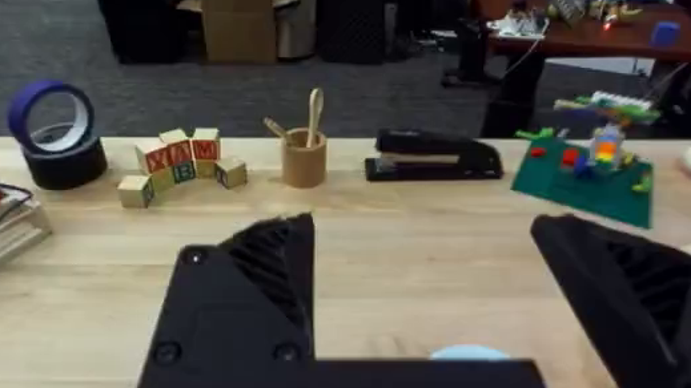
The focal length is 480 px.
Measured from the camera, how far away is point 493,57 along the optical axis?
326.3 centimetres

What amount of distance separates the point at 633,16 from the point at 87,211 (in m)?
1.673

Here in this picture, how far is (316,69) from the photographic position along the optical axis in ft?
10.419

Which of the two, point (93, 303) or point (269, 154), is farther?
point (269, 154)

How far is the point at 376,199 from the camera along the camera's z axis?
62.3 centimetres

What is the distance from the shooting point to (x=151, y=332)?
442mm

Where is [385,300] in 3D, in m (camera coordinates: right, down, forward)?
(0.039, 0.107, 0.490)

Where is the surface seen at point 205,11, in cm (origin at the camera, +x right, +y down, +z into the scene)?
(-87.9, -115.0, 298.4)

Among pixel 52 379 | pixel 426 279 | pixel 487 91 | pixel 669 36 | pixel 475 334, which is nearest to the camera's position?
pixel 52 379

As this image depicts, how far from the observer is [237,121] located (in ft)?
8.493

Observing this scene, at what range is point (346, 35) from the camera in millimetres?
3147

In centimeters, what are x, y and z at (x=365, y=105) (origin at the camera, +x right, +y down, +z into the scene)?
(11.2, -50.7, 278.2)

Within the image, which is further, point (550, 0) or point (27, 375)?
point (550, 0)

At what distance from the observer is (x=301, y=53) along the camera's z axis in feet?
10.677

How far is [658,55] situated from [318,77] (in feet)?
6.538

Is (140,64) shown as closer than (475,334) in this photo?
No

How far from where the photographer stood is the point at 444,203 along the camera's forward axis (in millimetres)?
621

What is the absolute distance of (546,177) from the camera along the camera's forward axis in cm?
67.2

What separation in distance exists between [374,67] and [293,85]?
60.3cm

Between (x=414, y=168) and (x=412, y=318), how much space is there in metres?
0.246

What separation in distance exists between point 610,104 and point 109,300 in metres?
0.630

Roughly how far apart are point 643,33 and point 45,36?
3.800 metres

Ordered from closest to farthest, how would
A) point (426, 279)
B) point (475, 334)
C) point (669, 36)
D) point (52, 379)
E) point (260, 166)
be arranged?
point (52, 379) < point (475, 334) < point (426, 279) < point (260, 166) < point (669, 36)
